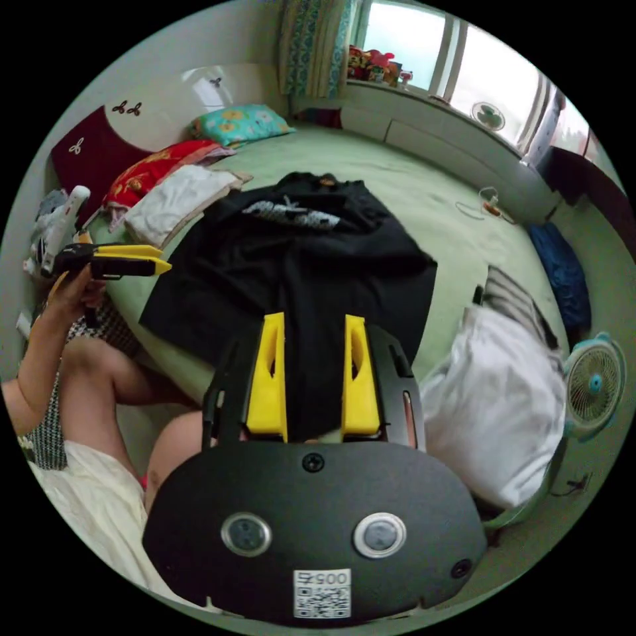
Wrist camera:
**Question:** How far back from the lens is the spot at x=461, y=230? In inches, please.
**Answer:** Estimated at 16.9 inches.

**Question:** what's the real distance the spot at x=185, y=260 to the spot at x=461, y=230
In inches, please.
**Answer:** 28.8 inches

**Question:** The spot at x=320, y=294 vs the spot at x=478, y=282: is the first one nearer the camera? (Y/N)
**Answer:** Y

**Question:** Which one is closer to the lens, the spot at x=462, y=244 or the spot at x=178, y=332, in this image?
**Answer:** The spot at x=178, y=332 is nearer the lens.

